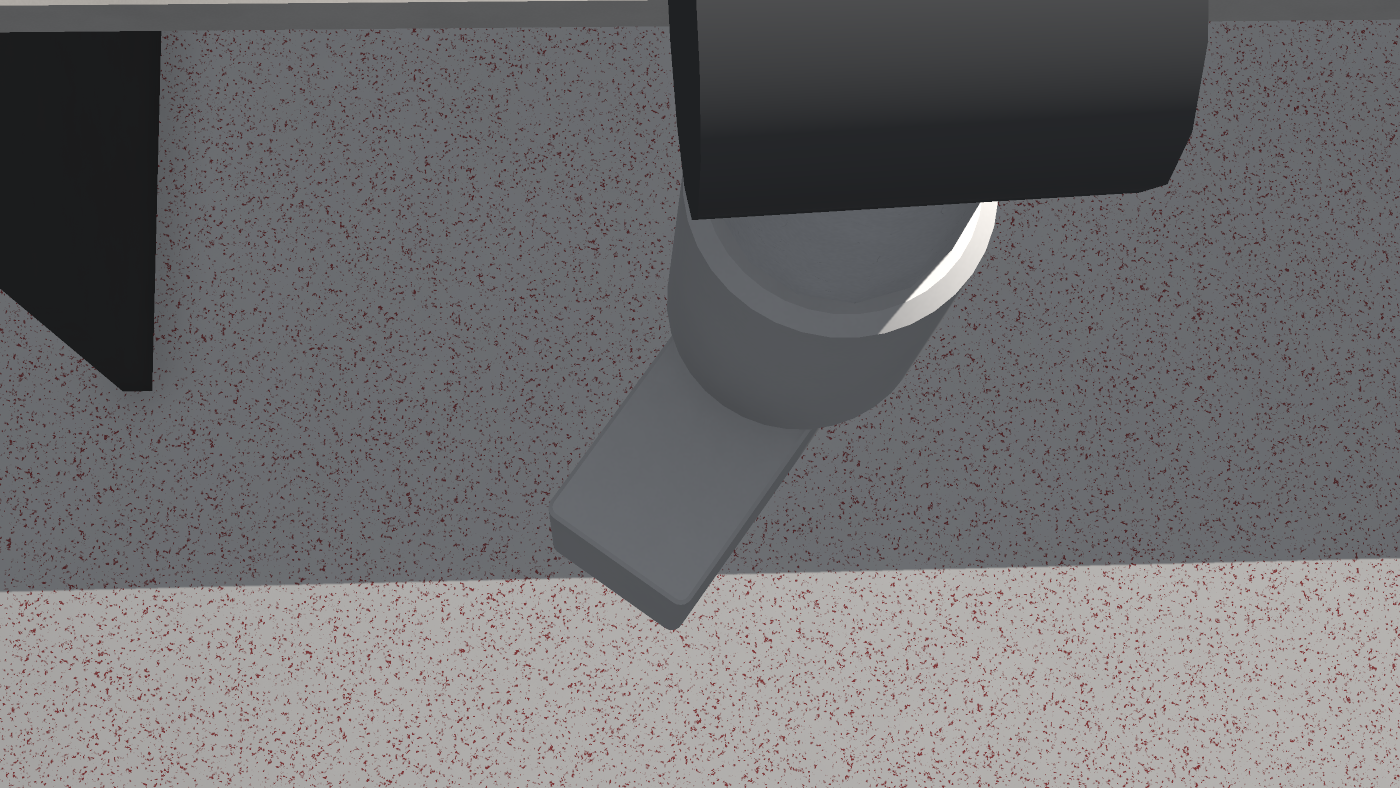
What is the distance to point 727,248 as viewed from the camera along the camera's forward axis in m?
0.311

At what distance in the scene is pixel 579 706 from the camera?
134.0cm

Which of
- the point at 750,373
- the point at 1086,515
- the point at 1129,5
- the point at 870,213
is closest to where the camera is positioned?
the point at 1129,5

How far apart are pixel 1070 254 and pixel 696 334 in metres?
1.103

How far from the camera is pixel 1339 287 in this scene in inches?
56.13

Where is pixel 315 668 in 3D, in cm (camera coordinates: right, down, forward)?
(-26.0, 18.5, 133.7)

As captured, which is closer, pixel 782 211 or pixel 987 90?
pixel 987 90

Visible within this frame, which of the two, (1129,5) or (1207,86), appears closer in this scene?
(1129,5)

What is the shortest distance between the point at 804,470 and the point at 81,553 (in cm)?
49.8

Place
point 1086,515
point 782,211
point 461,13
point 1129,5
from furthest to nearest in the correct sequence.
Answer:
1. point 1086,515
2. point 461,13
3. point 782,211
4. point 1129,5

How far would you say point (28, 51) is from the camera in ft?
3.545

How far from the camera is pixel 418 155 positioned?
1.411 meters

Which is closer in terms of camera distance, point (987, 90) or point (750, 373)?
point (987, 90)

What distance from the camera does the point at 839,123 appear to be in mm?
227

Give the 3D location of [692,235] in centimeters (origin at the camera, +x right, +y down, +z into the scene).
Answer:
(-0.1, -2.5, 31.5)

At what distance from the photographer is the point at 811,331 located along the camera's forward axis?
1.021 feet

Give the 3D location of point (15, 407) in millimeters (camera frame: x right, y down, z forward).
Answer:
(-471, 9, 1361)

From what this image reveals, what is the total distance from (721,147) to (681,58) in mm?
27

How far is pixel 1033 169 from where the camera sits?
0.776ft

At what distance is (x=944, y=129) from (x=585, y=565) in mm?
200

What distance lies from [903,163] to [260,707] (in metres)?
1.167

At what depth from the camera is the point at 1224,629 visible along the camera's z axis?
1373mm

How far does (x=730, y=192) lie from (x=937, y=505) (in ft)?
3.807
